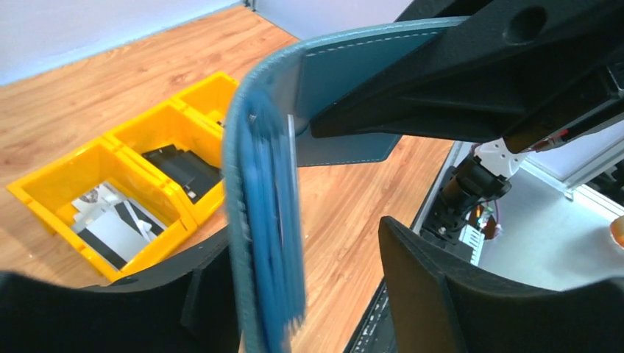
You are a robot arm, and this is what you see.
Operator: camera to the surface at (399, 198) distance pls
Answer in inches. Reply in plain English.
Robot: That's 24.4in.
Operator: What's the as-the-crow-flies distance from the surface at (128, 96) to the surface at (47, 118) (inches)? Reply in plain English.
Robot: It's about 5.1in.
Operator: At what distance from the camera does the surface at (47, 118) appear (inches)? Reply in plain English.
Robot: Estimated at 20.5in.
Operator: I want to know how far the surface at (120, 132) is from the camera. Answer in inches. Reply in plain English.
Robot: Roughly 17.9in from the viewpoint.
Operator: the depth at the surface at (19, 98) (inches)? Reply in plain English.
Robot: Around 20.8in.
Operator: Estimate the depth separation of the surface at (188, 180) relative to the surface at (338, 83). Answer in inches. Reply in plain English.
Robot: It's 15.6in deeper.
